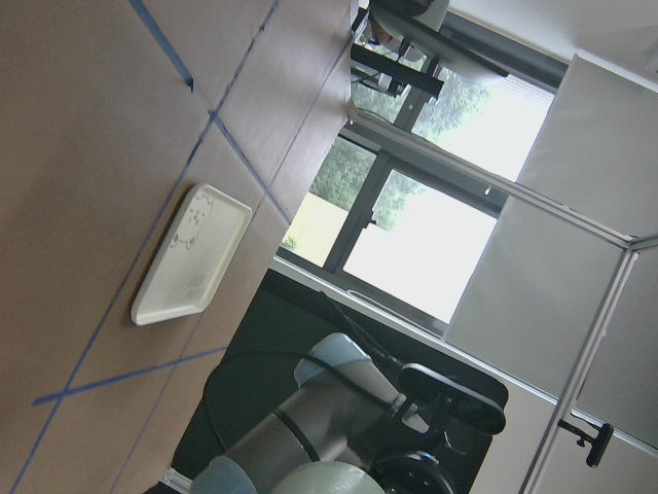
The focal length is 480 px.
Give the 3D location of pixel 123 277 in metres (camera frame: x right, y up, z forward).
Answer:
(-0.261, -0.035, 0.608)

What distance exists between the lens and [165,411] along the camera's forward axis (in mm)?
1072

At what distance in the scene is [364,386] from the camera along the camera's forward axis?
0.550 metres

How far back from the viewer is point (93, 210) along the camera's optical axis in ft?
1.581

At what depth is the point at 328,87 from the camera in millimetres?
1106

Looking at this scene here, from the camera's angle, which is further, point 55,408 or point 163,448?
point 163,448

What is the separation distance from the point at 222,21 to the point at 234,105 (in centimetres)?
14.5

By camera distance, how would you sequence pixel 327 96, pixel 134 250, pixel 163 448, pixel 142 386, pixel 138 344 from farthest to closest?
1. pixel 163 448
2. pixel 327 96
3. pixel 142 386
4. pixel 138 344
5. pixel 134 250

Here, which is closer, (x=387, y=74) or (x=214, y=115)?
(x=214, y=115)

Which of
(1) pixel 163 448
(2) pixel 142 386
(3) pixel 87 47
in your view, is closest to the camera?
(3) pixel 87 47

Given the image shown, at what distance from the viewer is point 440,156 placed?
4.638 feet

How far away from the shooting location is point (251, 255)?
116.1cm

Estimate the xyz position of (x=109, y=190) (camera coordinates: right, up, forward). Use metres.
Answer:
(-0.227, 0.061, 0.493)

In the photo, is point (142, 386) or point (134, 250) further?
point (142, 386)

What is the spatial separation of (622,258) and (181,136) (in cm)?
123.1

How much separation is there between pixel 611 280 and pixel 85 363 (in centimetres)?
128.8

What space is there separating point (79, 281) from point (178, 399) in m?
0.699

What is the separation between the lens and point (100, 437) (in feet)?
2.577

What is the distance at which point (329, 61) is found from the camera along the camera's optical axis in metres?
1.017

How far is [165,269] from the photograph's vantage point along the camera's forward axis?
0.710 metres

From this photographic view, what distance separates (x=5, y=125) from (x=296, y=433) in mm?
387

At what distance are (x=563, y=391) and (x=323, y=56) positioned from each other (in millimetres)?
1073

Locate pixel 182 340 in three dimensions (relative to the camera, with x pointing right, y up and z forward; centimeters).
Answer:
(-29.5, -18.1, 96.0)
